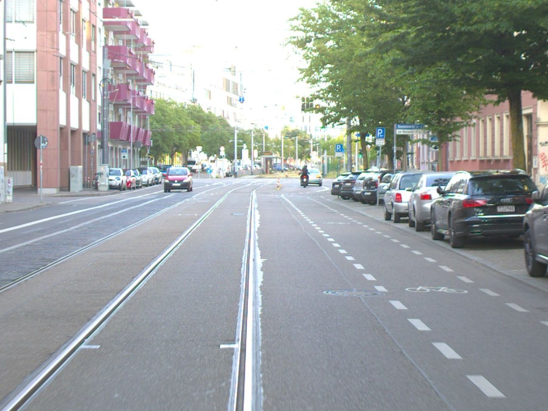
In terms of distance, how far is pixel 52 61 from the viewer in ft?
259

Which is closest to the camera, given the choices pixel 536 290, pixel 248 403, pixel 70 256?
pixel 248 403

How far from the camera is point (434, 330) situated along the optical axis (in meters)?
13.5

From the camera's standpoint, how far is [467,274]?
20979 mm

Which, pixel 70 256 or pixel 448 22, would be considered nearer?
pixel 70 256

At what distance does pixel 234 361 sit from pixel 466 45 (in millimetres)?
22118

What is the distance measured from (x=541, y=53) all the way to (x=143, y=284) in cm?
1578

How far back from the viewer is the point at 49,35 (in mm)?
78734

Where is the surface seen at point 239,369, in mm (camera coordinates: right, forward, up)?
(-259, 10620, -1221)

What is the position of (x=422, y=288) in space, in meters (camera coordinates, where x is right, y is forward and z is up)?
(1.94, 18.46, -1.07)

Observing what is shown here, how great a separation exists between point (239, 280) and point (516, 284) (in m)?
3.91

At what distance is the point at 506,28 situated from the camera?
27.4 m

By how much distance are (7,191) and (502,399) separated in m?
49.4

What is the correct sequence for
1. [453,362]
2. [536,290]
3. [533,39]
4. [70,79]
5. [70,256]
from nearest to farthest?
[453,362] < [536,290] < [70,256] < [533,39] < [70,79]

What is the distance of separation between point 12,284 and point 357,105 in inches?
1801

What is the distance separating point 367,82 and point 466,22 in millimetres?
23049

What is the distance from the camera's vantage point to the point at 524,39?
3128 cm

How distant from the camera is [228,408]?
886 centimetres

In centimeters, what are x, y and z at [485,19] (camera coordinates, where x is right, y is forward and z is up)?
(411, 2741, 360)

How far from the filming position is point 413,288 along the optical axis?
18469 millimetres

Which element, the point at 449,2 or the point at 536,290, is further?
the point at 449,2

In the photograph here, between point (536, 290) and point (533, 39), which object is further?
point (533, 39)

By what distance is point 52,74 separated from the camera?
78.9m
